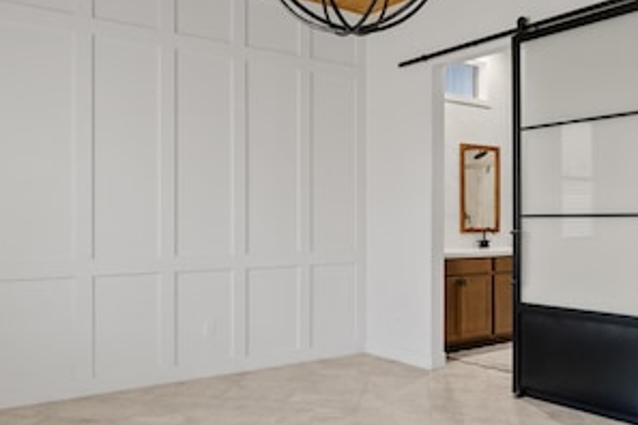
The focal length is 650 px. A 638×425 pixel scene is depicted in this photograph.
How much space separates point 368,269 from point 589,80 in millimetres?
2497

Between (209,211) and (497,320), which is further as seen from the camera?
(497,320)

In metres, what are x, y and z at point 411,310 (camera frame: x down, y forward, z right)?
(0.82, 5.38, 0.77)

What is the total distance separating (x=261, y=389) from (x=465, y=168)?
10.7 ft

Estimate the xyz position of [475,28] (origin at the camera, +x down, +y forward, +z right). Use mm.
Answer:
(-1375, 4885, 1175)

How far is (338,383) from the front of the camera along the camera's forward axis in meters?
4.74

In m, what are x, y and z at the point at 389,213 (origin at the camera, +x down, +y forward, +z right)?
(0.01, 5.60, 0.61)

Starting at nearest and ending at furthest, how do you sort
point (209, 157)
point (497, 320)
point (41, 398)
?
point (41, 398)
point (209, 157)
point (497, 320)

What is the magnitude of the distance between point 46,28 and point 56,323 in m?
1.95

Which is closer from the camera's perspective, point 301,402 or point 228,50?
point 301,402

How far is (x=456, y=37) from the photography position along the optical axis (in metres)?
5.04

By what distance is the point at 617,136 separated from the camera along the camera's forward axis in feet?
13.1

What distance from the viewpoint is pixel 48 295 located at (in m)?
4.23

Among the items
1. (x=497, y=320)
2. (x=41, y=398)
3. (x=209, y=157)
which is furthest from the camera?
(x=497, y=320)

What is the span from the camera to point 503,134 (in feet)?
22.7

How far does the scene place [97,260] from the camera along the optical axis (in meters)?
4.42

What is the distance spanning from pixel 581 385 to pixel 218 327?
2.60m

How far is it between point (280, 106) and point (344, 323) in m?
1.96

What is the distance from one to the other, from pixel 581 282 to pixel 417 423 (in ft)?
4.59

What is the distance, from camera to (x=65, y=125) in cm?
431

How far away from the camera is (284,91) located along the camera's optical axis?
5.36 meters

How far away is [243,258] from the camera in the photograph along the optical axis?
5096 mm

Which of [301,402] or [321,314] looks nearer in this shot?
[301,402]
